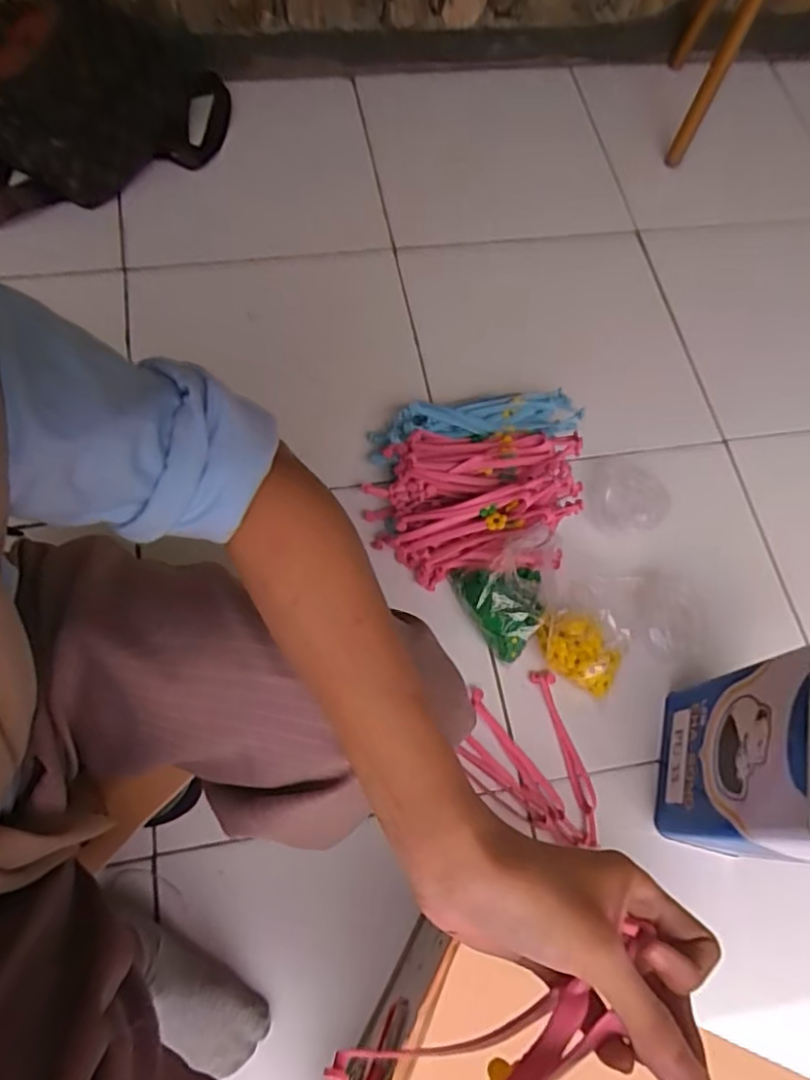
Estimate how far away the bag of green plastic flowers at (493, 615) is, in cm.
71.4
